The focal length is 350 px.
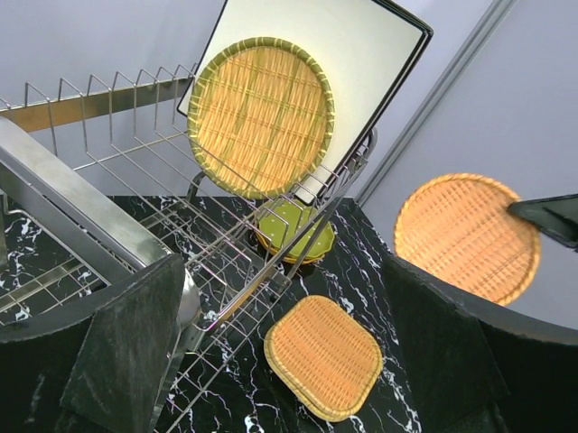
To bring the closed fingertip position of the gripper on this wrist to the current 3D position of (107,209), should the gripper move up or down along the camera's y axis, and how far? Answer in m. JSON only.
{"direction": "up", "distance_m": 0.025}

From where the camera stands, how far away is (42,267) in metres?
0.581

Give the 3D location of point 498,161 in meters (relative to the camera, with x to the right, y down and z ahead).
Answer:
(0.476, -0.132, 0.797)

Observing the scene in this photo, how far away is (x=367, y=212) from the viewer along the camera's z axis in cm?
111.7

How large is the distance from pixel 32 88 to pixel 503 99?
91.3 cm

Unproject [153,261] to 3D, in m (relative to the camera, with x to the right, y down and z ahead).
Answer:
(-0.072, 0.022, 0.184)

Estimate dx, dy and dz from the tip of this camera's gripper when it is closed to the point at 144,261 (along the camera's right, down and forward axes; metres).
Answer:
(-0.074, 0.002, 0.033)

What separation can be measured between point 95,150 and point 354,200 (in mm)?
752

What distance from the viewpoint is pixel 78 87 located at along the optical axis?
559 mm

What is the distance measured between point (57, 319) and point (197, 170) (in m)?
0.743

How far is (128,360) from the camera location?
95 millimetres

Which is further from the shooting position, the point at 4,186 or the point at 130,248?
the point at 4,186

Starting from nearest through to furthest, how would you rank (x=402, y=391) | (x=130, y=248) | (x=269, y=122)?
1. (x=130, y=248)
2. (x=269, y=122)
3. (x=402, y=391)

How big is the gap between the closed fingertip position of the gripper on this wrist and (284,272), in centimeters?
65.0

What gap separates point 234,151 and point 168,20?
0.950ft

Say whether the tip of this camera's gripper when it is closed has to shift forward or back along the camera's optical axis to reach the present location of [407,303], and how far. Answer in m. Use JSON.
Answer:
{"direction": "back", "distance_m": 0.029}

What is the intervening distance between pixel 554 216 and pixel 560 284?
0.391m

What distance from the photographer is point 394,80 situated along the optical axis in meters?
0.353

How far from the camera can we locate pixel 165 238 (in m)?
0.723

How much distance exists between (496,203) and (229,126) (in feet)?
1.154

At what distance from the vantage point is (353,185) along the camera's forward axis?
109.8cm

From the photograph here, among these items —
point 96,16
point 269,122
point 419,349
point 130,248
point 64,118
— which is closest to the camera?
point 419,349

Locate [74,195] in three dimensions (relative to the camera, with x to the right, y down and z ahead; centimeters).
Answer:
(-11.9, -1.4, 19.3)

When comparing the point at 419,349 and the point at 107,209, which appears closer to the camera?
the point at 419,349

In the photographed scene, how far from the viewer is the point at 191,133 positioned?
422 mm

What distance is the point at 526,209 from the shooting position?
1.420 ft

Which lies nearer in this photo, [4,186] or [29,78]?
[4,186]
